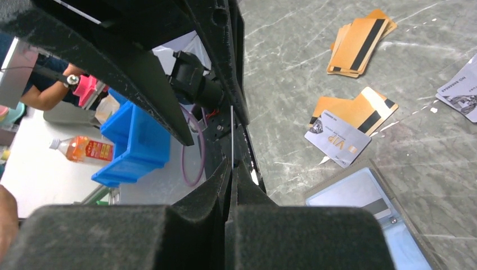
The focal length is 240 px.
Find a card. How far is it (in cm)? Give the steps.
Location: (342, 142)
Endpoints: (325, 153), (348, 123)
Span in pixels = √((348 - 325)² + (153 - 123)²) = 38 px
Real span ≈ 5.4 cm
Distance from the camera = focal length · real span / span in pixels = 240 · 5.4 / 38 = 34.1 cm
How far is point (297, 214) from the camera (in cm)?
3.2
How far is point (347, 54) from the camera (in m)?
0.379
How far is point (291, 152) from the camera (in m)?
0.399
